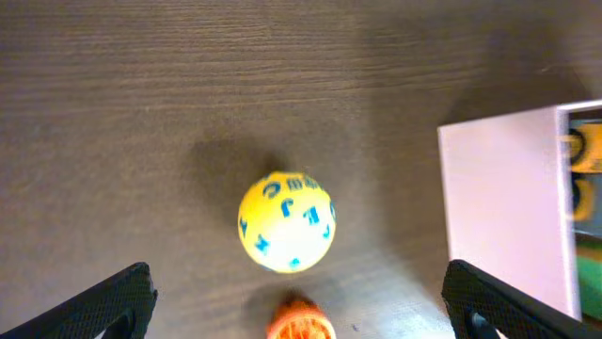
What's the distance from my viewpoint to the point at (128, 178) (mm)?

225

How far away from the viewer does the point at (76, 161) sit (mm)?

218

For this image, determine the depth of the point at (546, 183). [mm]

178

In this picture, how far from the camera is the point at (184, 164) (mm)?

232

Between the point at (46, 63) and the point at (174, 23), what's the distance (mm)?

93

Could you estimate how far the point at (329, 151) is from the camera (mm)?

253

